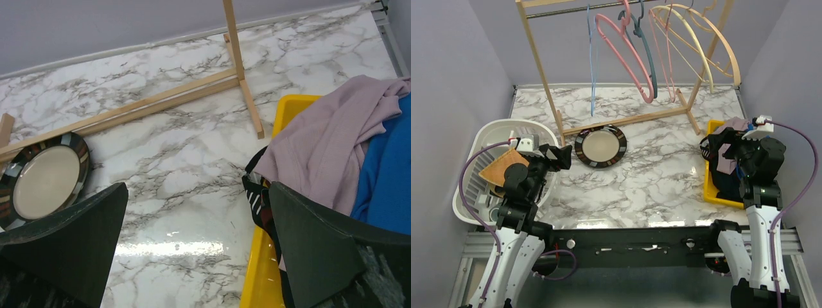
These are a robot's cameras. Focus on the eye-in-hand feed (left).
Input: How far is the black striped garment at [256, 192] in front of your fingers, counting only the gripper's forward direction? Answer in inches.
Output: 3.6
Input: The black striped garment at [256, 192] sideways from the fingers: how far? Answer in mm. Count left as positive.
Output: -71
